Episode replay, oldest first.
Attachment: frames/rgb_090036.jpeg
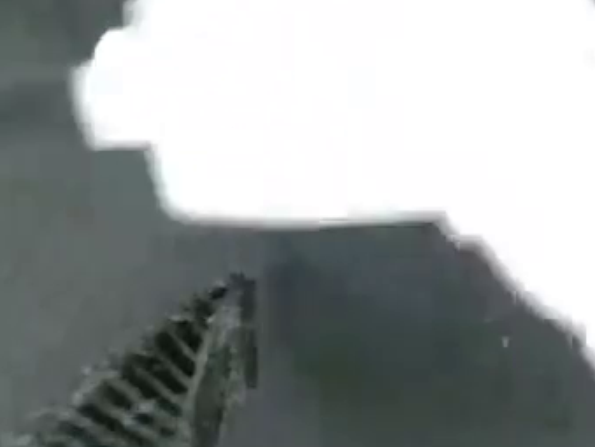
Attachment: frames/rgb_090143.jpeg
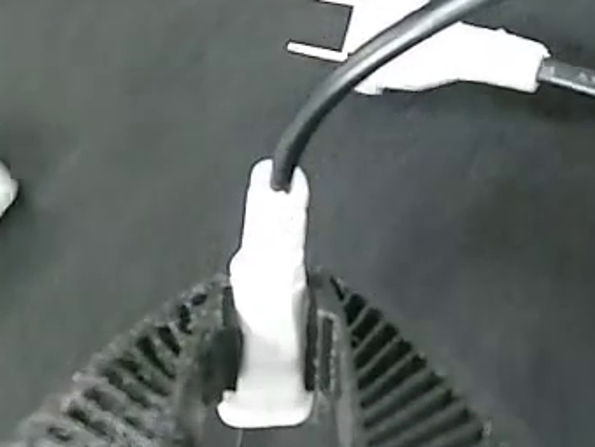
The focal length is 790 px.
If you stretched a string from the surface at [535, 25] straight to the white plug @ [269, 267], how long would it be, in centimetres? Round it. About 8 cm
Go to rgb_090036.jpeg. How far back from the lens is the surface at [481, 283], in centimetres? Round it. About 14 cm
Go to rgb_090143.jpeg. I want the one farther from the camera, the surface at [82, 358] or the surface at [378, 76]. The surface at [82, 358]
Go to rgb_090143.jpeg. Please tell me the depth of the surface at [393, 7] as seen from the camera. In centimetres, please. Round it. About 17 cm
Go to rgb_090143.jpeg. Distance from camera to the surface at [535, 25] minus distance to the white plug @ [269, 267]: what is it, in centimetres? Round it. About 4 cm
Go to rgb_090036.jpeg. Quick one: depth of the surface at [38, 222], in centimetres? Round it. About 12 cm
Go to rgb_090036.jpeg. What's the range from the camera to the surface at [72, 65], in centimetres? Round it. About 12 cm
